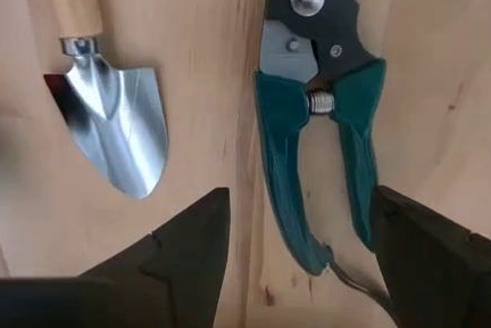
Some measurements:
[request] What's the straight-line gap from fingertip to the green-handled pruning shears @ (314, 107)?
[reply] 1.8 in
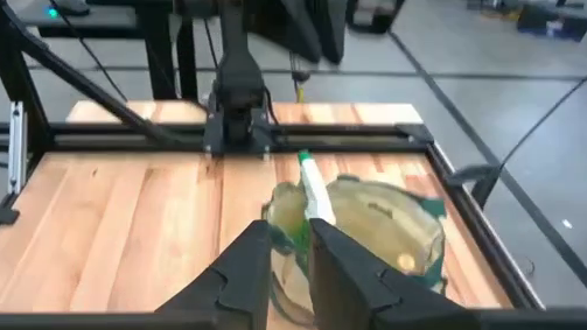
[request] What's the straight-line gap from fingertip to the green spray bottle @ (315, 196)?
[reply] 12.2 in
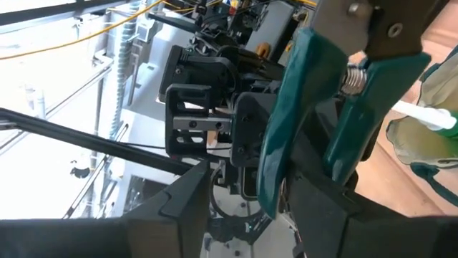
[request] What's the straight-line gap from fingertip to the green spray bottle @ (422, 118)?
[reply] 10.6 in
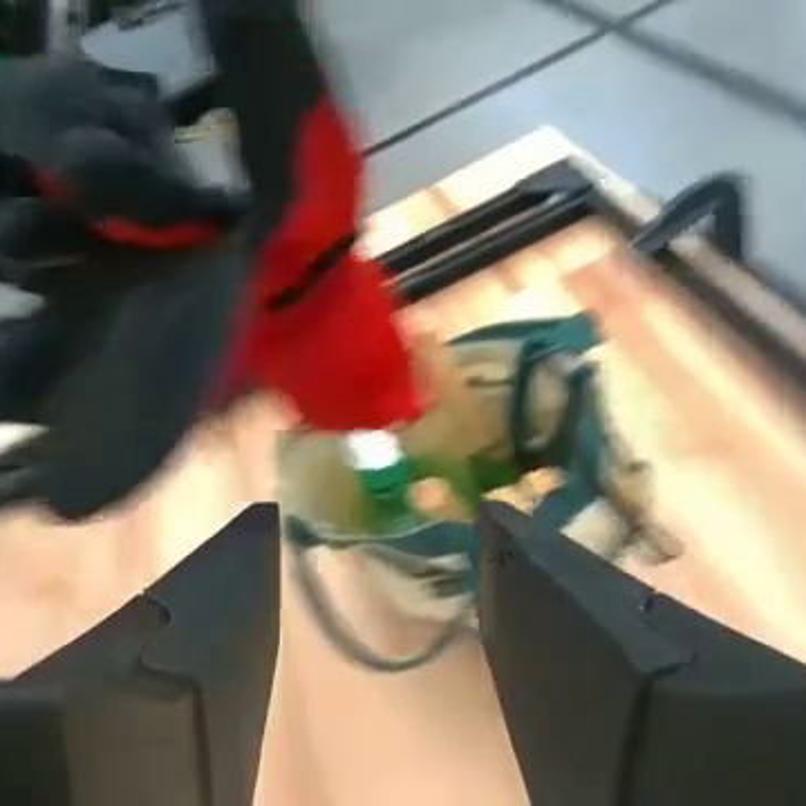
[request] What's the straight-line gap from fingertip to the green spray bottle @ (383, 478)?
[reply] 12.6 in
